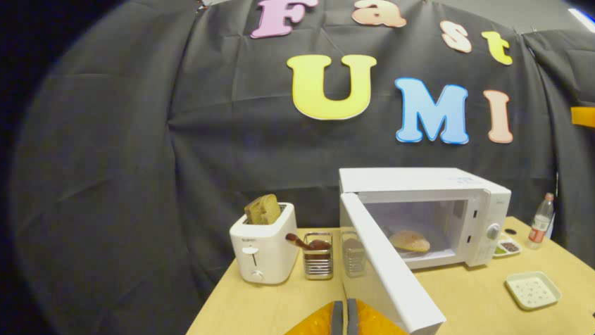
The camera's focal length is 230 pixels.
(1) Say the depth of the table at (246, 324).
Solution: 0.363 metres.
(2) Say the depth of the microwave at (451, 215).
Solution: 0.511 metres.
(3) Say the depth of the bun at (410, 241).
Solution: 0.513 metres.
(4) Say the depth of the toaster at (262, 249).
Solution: 0.478 metres.
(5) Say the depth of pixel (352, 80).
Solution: 0.786 metres.
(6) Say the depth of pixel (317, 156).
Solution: 0.811 metres.
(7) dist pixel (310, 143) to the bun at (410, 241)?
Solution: 0.503 metres.
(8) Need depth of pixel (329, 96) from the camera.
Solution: 0.812 metres.
